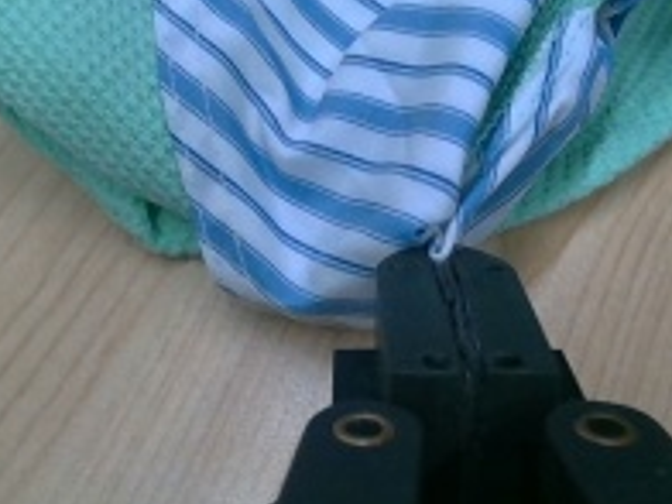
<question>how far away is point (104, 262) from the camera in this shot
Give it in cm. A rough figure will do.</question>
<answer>14cm</answer>
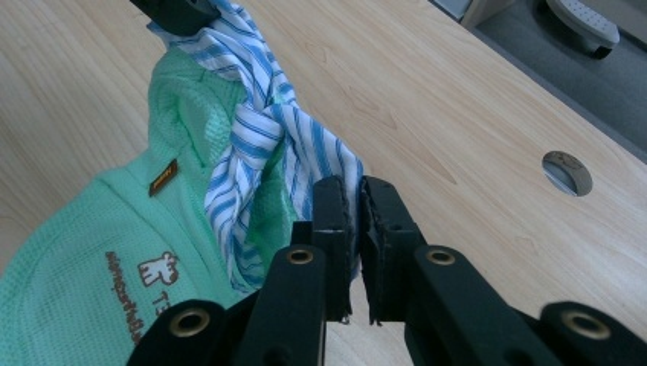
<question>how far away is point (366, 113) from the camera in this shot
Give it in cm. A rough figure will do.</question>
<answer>30cm</answer>
